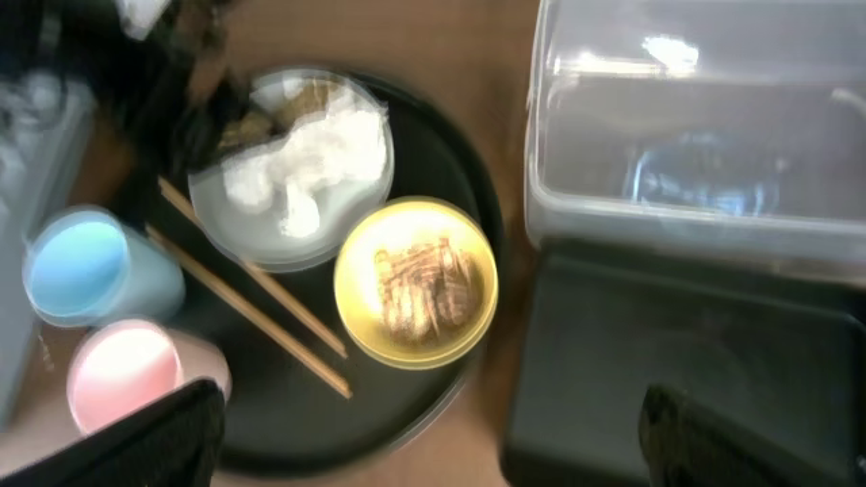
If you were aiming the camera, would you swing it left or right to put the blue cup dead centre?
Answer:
Left.
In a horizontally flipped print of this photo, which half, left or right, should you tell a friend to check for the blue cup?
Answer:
Right.
